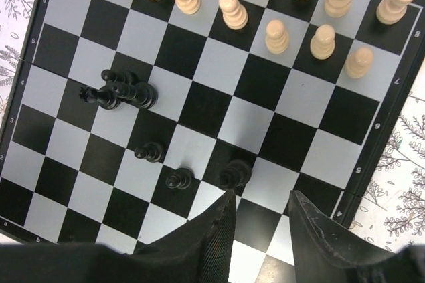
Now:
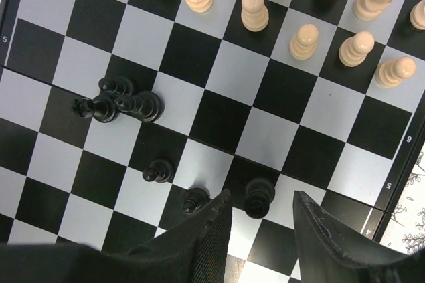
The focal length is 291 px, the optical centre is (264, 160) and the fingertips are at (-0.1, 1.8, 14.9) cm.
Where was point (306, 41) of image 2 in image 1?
[273, 35]
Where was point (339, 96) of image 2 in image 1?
[311, 86]
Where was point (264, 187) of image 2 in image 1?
[240, 168]
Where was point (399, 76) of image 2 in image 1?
[362, 66]
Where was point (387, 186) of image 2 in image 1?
[357, 171]
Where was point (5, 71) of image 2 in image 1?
[32, 67]
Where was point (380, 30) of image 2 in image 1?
[349, 25]
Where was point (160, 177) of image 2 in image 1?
[151, 157]
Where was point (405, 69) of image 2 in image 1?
[362, 59]
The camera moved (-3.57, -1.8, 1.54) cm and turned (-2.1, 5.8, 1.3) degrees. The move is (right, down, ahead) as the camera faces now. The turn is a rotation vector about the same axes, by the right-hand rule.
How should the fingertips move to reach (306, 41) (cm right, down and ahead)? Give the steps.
In image 1: (273, 35)
Lens distortion: small
Without the rotation = (273, 35) rotated by (2.1, -5.8, -1.3) degrees = (240, 22)
Disparity in x = 240 - 306 = -66 px
Pixels from centre = 240 - 264 = -24 px
Depth = (focal length * move right - pixels from centre * move ahead) / disparity = (291 * (-3.57) - (-24) * 1.54) / (-66) = (-1038.87 - (-36.96)) / (-66) = -1001.91 / (-66) = 15.2 cm
Right of the camera = (x - centre x) * depth / focal length = (306 - 264) * 15.2 / 291 = 2.2 cm
Down from the camera = (y - centre y) * depth / focal length = (41 - 160) * 15.2 / 291 = -6.2 cm
From the fingertips = (right, down, depth) - fingertips = (2.2, -6.2, 15.2) - (-0.1, 1.8, 14.9) = (2.3, -8.0, 0.3) cm
If I closed now, would that point be between the fingertips? no
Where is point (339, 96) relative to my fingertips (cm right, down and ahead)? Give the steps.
In image 1: (311, 86)
Lens distortion: small
Without the rotation = (311, 86) rotated by (2.1, -5.8, -1.3) degrees = (280, 75)
Disparity in x = 280 - 339 = -59 px
Pixels from centre = 280 - 264 = 16 px
Depth = (focal length * move right - pixels from centre * move ahead) / disparity = (291 * (-3.57) - 16 * 1.54) / (-59) = (-1038.87 - 24.64) / (-59) = -1063.51 / (-59) = 18.0 cm
Right of the camera = (x - centre x) * depth / focal length = (339 - 264) * 18.0 / 291 = 4.6 cm
Down from the camera = (y - centre y) * depth / focal length = (96 - 160) * 18.0 / 291 = -4.0 cm
From the fingertips = (right, down, depth) - fingertips = (4.6, -4.0, 18.0) - (-0.1, 1.8, 14.9) = (4.7, -5.8, 3.1) cm
If I closed now, would that point be between the fingertips? no
